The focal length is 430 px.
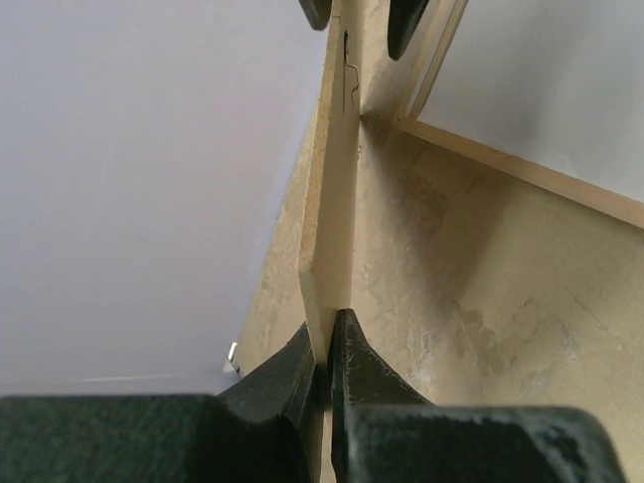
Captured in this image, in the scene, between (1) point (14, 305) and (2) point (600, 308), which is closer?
(2) point (600, 308)

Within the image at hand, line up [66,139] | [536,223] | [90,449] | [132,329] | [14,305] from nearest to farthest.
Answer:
[90,449]
[536,223]
[66,139]
[14,305]
[132,329]

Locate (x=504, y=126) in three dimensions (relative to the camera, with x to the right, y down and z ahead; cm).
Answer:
(16.0, -10.1, 36.6)

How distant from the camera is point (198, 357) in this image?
2.411 ft

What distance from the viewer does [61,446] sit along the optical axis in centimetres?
3.2

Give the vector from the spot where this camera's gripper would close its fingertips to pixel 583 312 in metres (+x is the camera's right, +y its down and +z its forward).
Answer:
(0.184, 0.025, 0.147)

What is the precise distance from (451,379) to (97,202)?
1.557ft

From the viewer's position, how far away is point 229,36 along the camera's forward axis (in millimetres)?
560

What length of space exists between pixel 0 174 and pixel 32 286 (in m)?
0.146

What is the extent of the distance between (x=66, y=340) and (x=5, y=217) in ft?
0.620

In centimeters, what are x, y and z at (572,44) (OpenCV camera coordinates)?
(19.8, -15.6, 32.6)

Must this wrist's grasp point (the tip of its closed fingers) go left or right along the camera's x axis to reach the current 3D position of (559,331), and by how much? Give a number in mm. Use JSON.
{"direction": "right", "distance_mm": 173}

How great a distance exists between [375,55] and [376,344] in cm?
34.2

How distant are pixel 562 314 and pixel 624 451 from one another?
95 millimetres

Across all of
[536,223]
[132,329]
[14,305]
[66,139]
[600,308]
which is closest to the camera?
[600,308]

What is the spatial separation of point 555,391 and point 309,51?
0.526 m

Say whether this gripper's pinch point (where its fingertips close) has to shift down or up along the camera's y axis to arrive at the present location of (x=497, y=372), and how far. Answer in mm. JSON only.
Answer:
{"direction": "down", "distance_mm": 82}

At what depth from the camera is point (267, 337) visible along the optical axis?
651 mm

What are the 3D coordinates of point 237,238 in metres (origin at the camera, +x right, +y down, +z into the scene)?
(-0.128, -0.004, 0.680)

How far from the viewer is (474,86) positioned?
1.306ft

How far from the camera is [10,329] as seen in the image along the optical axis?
58.1 centimetres

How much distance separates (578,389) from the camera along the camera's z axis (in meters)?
0.291

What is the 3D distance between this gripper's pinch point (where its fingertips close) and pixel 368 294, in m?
0.338

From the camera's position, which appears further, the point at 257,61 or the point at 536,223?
the point at 257,61

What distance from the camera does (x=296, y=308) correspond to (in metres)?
0.597

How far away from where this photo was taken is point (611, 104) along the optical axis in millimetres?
297

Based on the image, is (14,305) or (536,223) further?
(14,305)
